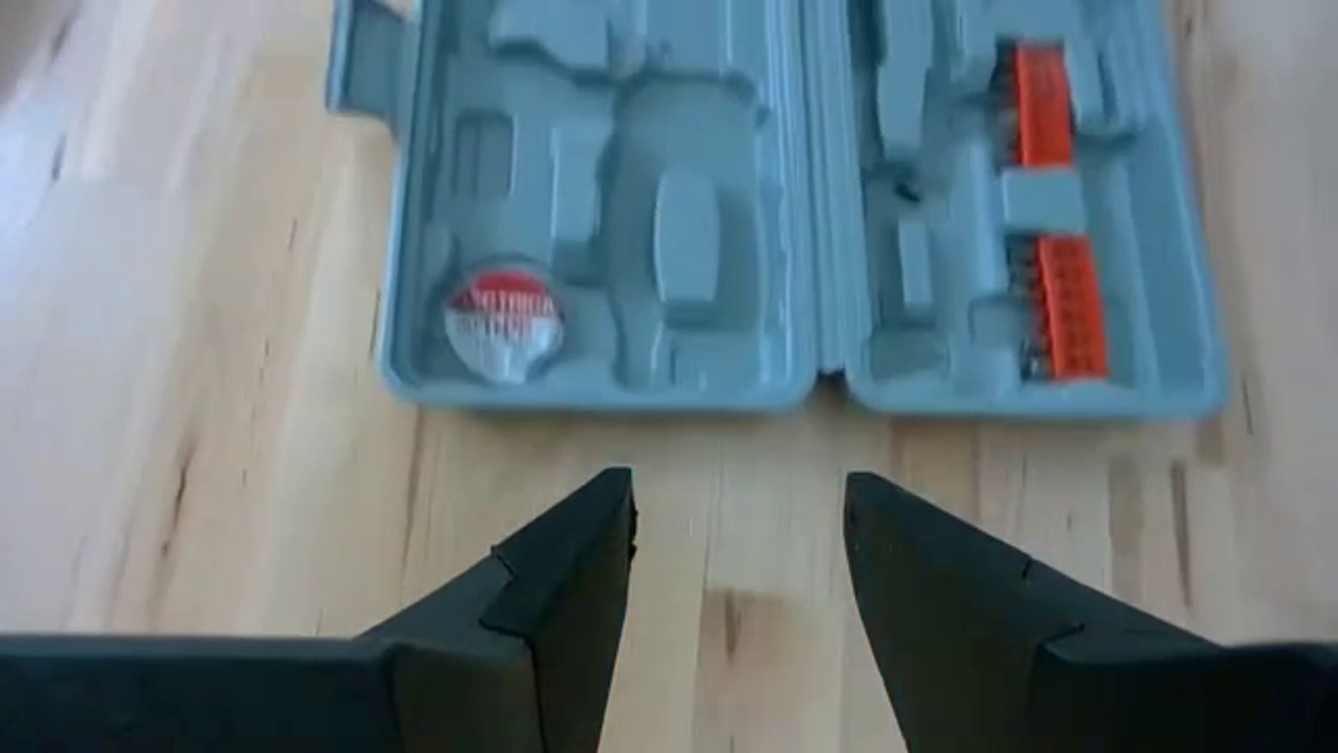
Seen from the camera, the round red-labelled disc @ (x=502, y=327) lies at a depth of 21 cm.
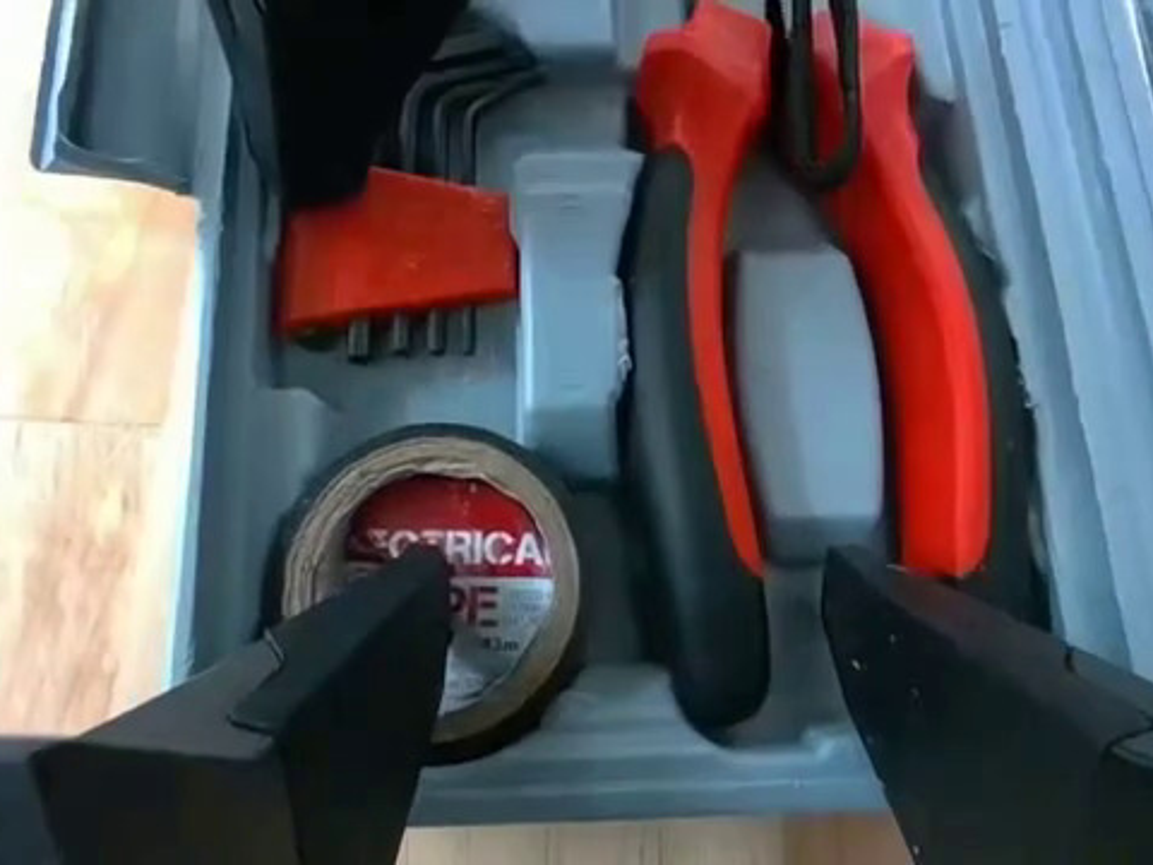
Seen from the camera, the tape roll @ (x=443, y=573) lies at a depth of 10 cm.
